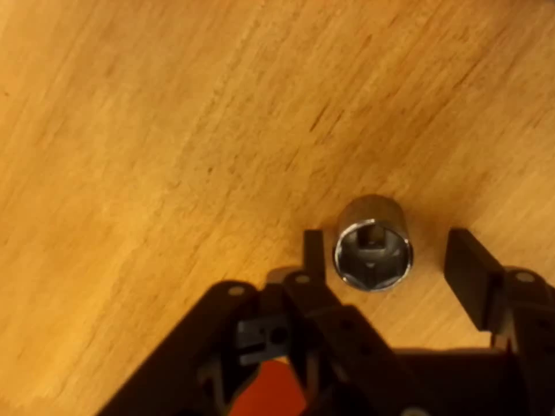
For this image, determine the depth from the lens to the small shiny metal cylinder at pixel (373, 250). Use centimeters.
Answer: Looks like 15.7 centimeters.
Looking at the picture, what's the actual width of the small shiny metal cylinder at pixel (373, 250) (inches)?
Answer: I'd say 1.0 inches.
